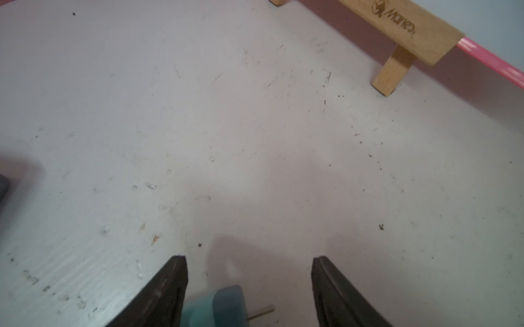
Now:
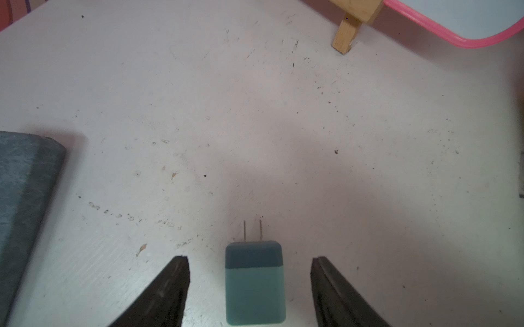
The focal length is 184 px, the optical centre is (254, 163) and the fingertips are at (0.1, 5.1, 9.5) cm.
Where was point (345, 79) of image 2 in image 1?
[389, 127]
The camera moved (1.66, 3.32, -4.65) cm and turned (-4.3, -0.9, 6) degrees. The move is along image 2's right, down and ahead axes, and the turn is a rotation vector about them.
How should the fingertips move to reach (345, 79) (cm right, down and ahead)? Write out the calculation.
In image 1: (389, 127)
Lens distortion: small
Corrected for the turn = (389, 127) rotated by (4.3, 0.9, -6) degrees = (391, 97)
Parallax in x = 391 - 345 = 46 px
Pixels from centre = 391 - 254 = 137 px
Depth = (focal length · move right - pixels from centre · move ahead) / parallax = (184 · 1.66 - 137 · (-4.65)) / 46 = (305.44 - (-637.05)) / 46 = 942.49 / 46 = 20.5 cm
Right of the camera ≈ 10.2 cm
Down from the camera ≈ -8.8 cm
Offset = (right, down, depth) - fingertips = (10.2, -8.8, 20.5) - (0.1, 5.1, 9.5) = (10.1, -13.9, 11.0) cm
Between the fingers? no
